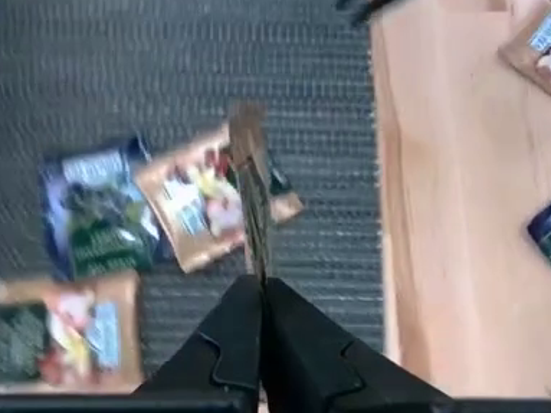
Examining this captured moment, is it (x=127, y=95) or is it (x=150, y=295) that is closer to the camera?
(x=150, y=295)

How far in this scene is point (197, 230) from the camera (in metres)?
0.249

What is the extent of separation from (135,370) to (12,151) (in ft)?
0.473

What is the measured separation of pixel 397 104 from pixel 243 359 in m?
0.250

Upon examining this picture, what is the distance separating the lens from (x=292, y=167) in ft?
0.888

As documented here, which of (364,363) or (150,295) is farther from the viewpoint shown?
(150,295)

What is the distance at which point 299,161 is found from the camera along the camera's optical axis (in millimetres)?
272

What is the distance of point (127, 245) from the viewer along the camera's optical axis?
0.247 meters

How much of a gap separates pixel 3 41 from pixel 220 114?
144 millimetres

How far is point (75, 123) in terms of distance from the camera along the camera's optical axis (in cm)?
26.4

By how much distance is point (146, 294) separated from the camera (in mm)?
242

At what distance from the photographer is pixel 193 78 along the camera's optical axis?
0.279m

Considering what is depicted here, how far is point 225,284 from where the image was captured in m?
0.249

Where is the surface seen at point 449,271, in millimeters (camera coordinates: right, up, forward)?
(94, -36, 264)

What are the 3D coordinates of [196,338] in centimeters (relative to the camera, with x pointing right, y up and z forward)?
(-1.2, -2.1, 7.1)

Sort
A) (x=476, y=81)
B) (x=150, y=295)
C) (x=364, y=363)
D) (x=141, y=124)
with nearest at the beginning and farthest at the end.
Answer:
(x=364, y=363) → (x=150, y=295) → (x=141, y=124) → (x=476, y=81)

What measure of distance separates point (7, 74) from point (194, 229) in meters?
0.152

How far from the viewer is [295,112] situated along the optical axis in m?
0.280

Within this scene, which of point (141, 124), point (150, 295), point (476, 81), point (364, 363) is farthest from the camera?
point (476, 81)

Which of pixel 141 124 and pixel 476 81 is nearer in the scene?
pixel 141 124

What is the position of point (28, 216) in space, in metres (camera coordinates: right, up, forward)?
(-0.139, -0.006, 0.247)

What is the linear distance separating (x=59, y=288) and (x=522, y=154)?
0.898 ft

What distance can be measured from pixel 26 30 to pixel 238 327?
282mm
